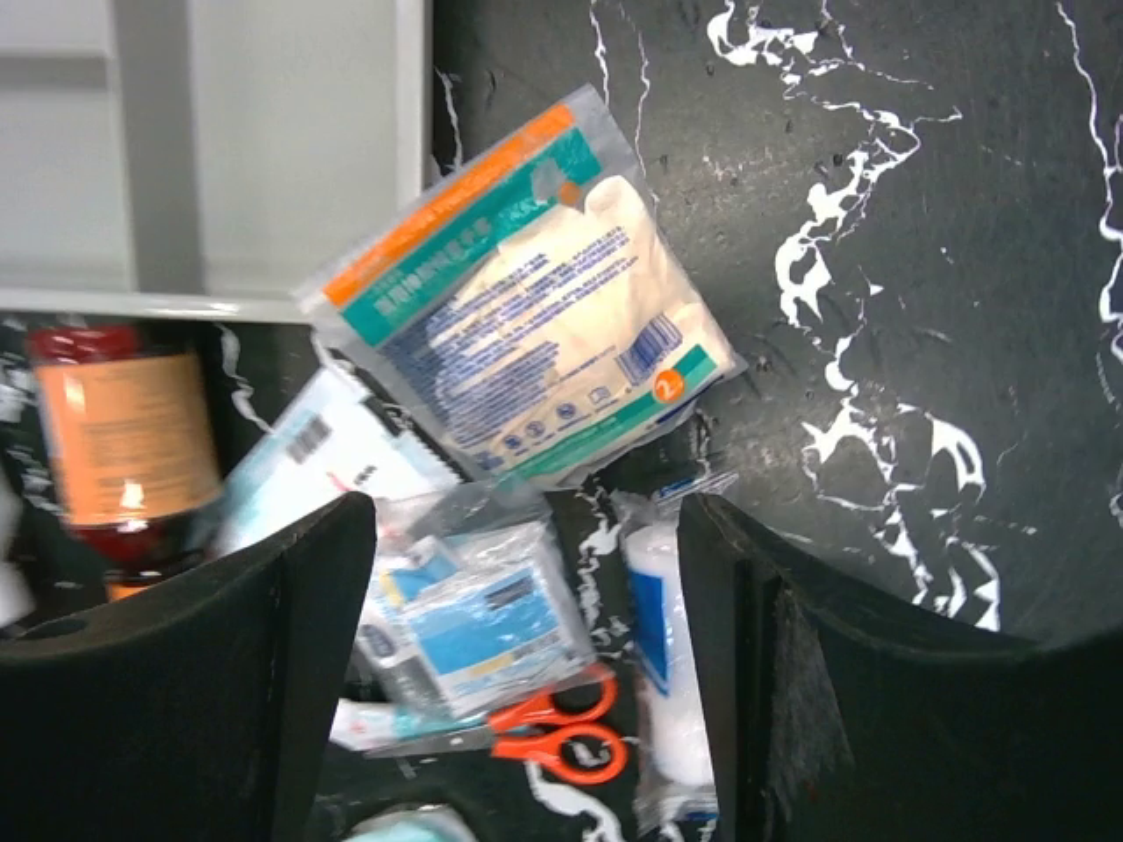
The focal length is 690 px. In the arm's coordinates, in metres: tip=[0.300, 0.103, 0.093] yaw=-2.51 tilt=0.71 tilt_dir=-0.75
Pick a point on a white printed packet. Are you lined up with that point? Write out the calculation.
White printed packet: at (529, 314)
Going straight down, the gripper lands at: (564, 444)
Offset right in the image ≈ -0.009 m
Offset up in the image ≈ 0.039 m
Image right, in the arm's axes = (cos(yaw), sin(yaw)) = (cos(-2.51), sin(-2.51)) = (-0.807, -0.590)
Image up, in the arm's axes = (-sin(yaw), cos(yaw)) = (0.590, -0.807)
Move = offset right × image right + offset up × image up = -0.009 × (-0.807, -0.590) + 0.039 × (0.590, -0.807) = (0.030, -0.026) m
Target = tip + move = (0.300, 0.103) + (0.030, -0.026) = (0.330, 0.077) m
Distance to move = √(0.030² + (-0.026)²) = 0.040 m
Lined up (within 0.02 m)? 0.040 ≥ 0.02, so no
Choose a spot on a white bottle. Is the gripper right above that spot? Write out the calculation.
White bottle: at (679, 749)
Going straight down, the gripper lands at: (564, 444)
Offset right in the image ≈ 0.039 m
Offset up in the image ≈ -0.096 m
Image right, in the arm's axes = (cos(yaw), sin(yaw)) = (cos(-2.51), sin(-2.51)) = (-0.807, -0.590)
Image up, in the arm's axes = (-sin(yaw), cos(yaw)) = (0.590, -0.807)
Move = offset right × image right + offset up × image up = 0.039 × (-0.807, -0.590) + (-0.096) × (0.590, -0.807) = (-0.088, 0.054) m
Target = tip + move = (0.300, 0.103) + (-0.088, 0.054) = (0.212, 0.157) m
Distance to move = √((-0.088)² + 0.054²) = 0.103 m
Lined up (within 0.02 m)? 0.103 ≥ 0.02, so no
